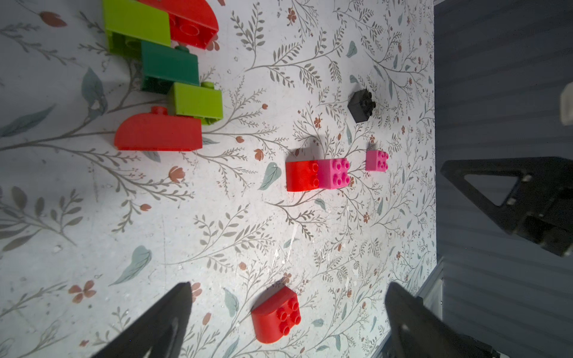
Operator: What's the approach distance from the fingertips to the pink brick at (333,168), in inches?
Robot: 5.5 inches
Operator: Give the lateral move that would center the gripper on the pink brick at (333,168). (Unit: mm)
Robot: 52 millimeters right
